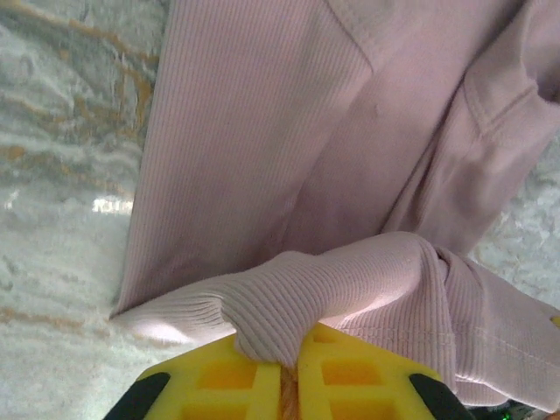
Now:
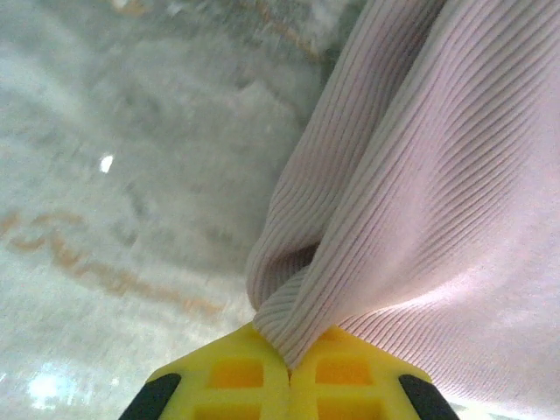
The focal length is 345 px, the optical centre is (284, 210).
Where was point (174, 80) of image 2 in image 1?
[22, 202]
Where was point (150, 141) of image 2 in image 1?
[13, 232]
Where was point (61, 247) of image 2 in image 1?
out of view
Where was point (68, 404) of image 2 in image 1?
out of view
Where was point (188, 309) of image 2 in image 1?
[58, 326]
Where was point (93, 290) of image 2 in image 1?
out of view
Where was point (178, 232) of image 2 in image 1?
[41, 278]
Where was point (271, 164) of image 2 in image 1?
[91, 236]
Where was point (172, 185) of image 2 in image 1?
[32, 253]
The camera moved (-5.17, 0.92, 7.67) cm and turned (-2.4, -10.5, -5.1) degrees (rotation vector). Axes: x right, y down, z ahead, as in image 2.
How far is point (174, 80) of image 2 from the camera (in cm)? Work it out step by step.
Same point in image 1: (22, 202)
Lens distortion: small
With the camera's turn undone = (22, 202) rotated by (2.4, 10.5, 5.1) degrees = (112, 171)
Parallax in y = 171 − 80 = 91 px
Pixels from centre = 171 − 210 = -39 px
Depth = (focal length × move down − pixels from centre × move ahead) ÷ parallax = (345 × 0.92 − (-39) × 7.67) ÷ 91 = (317.4 − (-299.13)) ÷ 91 = 616.53 ÷ 91 = 6.8 cm
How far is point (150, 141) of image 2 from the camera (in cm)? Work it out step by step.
Same point in image 1: (13, 232)
Lens distortion: small
With the camera's turn undone = (13, 232) rotated by (2.4, 10.5, 5.1) degrees = (103, 197)
Parallax in y = 197 − 141 = 56 px
Pixels from centre = 197 − 210 = -13 px
Depth = (focal length × move down − pixels from centre × move ahead) ÷ parallax = (345 × 0.92 − (-13) × 7.67) ÷ 56 = (317.4 − (-99.71)) ÷ 56 = 417.11 ÷ 56 = 7.4 cm
